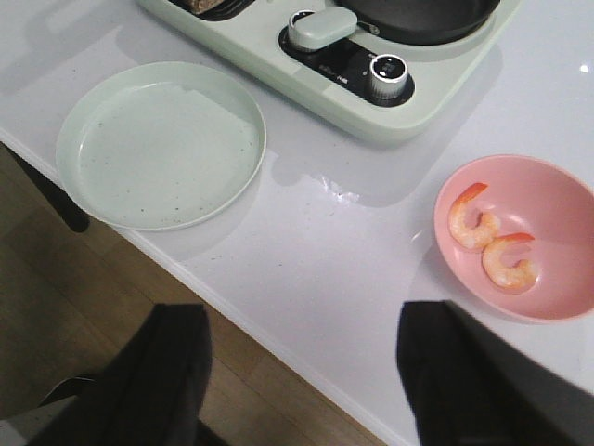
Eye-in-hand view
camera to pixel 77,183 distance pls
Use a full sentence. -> By my estimate, pixel 77,183 is 406 mm from the camera.
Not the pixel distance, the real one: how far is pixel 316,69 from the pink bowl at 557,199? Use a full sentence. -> Taking depth into account, pixel 316,69 and the pink bowl at 557,199 are 226 mm apart.
